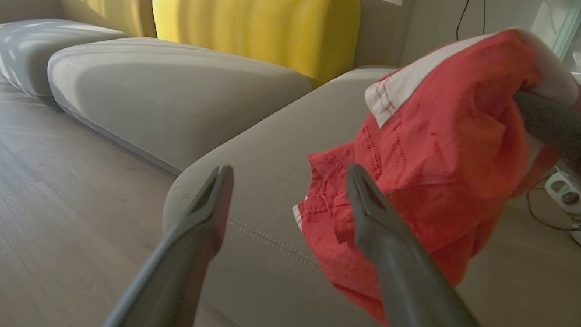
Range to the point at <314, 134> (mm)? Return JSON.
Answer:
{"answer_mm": 636}
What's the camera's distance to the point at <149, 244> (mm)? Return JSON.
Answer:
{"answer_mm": 840}
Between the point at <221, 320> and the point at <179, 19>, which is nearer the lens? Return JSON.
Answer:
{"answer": "point at <221, 320>"}
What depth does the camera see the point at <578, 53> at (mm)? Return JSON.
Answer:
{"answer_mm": 972}
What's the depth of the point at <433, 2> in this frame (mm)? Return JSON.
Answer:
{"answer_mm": 1350}
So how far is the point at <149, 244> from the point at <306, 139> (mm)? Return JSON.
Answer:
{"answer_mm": 564}
